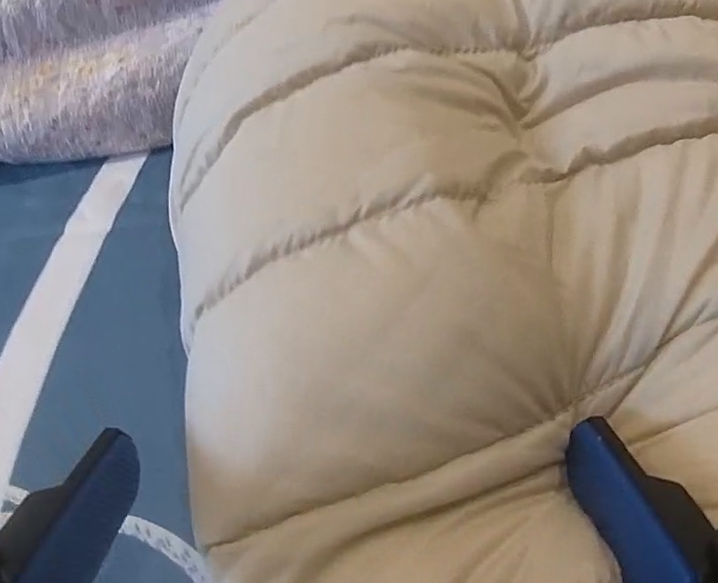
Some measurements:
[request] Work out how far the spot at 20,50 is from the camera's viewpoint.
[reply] The spot at 20,50 lies at roughly 261mm from the camera.
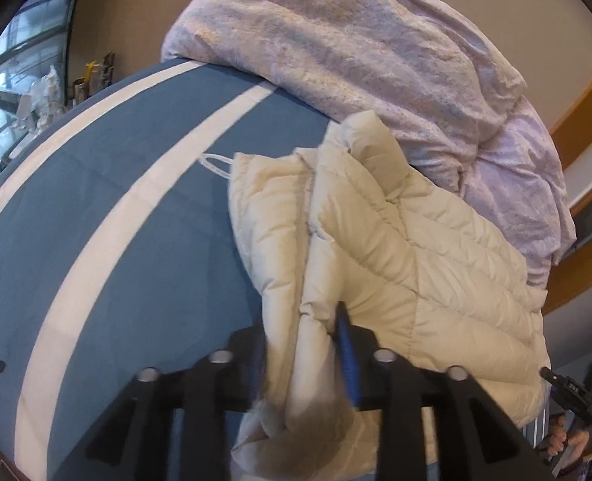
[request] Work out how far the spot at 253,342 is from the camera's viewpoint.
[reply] The spot at 253,342 lies at roughly 89mm from the camera.
